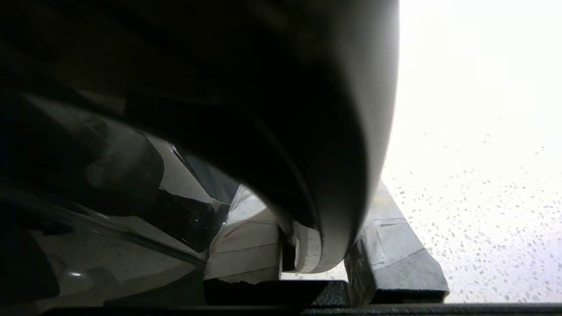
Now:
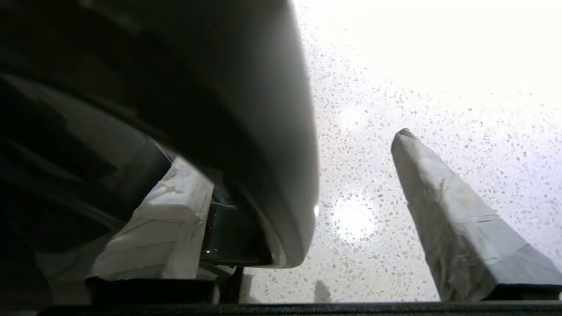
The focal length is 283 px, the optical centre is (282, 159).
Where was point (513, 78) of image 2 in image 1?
[534, 68]
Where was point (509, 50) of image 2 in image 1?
[529, 38]
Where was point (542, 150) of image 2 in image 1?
out of view
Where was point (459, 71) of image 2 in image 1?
[478, 61]
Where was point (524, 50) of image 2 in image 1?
[545, 38]
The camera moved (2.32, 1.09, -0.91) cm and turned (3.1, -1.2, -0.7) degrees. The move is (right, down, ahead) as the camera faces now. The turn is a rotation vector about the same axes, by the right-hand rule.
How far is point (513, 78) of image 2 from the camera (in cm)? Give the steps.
Match in image 1: (534, 68)
Lens distortion: small
Without the rotation = (534, 68) rotated by (-3.1, 1.2, 0.7) degrees = (542, 86)
Shift in x = 542 - 513 = 29 px
Pixels from centre = 542 - 282 = 260 px
Depth = (focal length · move right - pixels from centre · move ahead) / shift = (283 · 2.32 - 260 · (-0.91)) / 29 = (656.56 - (-236.6)) / 29 = 893.16 / 29 = 30.8 cm
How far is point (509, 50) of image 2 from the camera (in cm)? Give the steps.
Match in image 1: (529, 38)
Lens distortion: small
Without the rotation = (529, 38) rotated by (-3.1, 1.2, 0.7) degrees = (536, 57)
Shift in x = 536 - 509 = 27 px
Pixels from centre = 536 - 282 = 254 px
Depth = (focal length · move right - pixels from centre · move ahead) / shift = (283 · 2.32 - 254 · (-0.91)) / 27 = (656.56 - (-231.14)) / 27 = 887.7 / 27 = 32.9 cm
